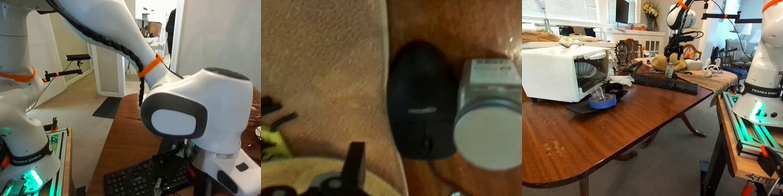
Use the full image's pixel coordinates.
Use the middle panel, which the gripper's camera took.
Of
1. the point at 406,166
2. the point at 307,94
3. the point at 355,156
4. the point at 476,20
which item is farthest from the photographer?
the point at 406,166

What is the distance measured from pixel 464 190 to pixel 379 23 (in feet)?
0.58

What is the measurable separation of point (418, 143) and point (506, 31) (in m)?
0.12

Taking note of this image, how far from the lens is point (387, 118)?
0.912 ft

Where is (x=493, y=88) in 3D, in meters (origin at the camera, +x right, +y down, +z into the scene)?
(0.060, -0.005, 0.184)

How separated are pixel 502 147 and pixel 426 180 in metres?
0.15

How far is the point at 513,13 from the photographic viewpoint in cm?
24.5

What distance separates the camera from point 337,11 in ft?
0.82

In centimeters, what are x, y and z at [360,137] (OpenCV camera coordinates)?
(-2.9, 3.7, 28.6)

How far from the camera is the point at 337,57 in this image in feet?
0.86

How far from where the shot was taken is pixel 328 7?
25.1cm

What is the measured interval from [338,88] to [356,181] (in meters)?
0.16

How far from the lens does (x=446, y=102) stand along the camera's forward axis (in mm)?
251

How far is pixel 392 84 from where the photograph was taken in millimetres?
259

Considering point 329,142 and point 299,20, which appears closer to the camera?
point 299,20

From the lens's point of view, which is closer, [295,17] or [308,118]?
[295,17]

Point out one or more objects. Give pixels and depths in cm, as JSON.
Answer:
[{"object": "jar", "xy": [495, 118], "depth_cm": 16.4}]

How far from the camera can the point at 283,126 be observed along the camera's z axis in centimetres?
29.0
